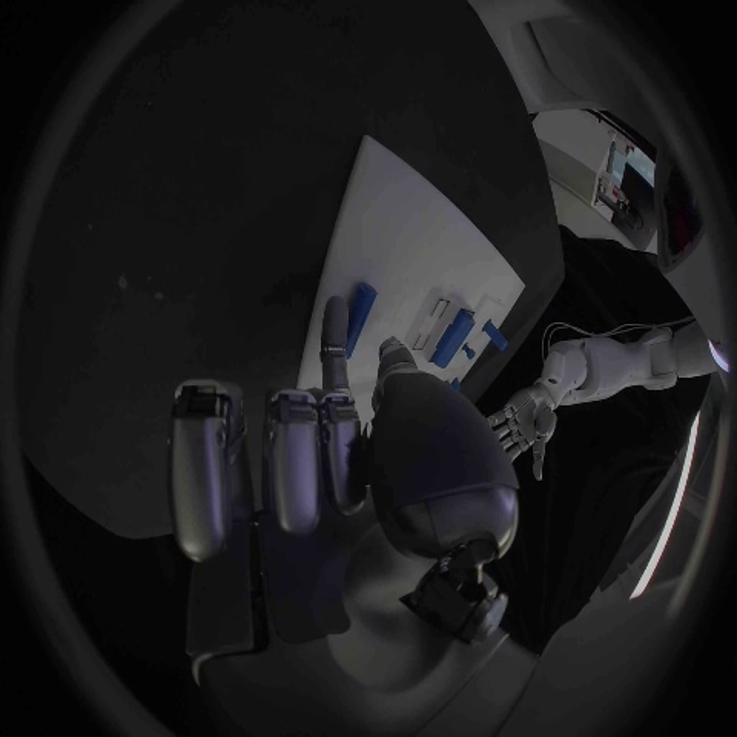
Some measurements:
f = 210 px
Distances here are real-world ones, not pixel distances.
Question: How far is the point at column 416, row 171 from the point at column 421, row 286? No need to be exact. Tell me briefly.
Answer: Around 86 mm.

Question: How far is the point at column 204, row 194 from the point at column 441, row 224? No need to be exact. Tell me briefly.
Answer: Around 169 mm.

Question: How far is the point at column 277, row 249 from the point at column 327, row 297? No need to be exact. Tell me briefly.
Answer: Around 47 mm.

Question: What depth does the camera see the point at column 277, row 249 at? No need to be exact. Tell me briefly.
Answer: The point at column 277, row 249 sits about 110 mm away.

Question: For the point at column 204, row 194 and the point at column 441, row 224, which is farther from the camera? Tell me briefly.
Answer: Probably the point at column 441, row 224.

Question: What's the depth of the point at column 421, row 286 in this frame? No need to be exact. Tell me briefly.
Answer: It's about 185 mm away.

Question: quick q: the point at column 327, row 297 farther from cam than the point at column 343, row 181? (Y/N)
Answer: Y

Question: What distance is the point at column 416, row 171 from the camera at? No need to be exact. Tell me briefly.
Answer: Approximately 116 mm.

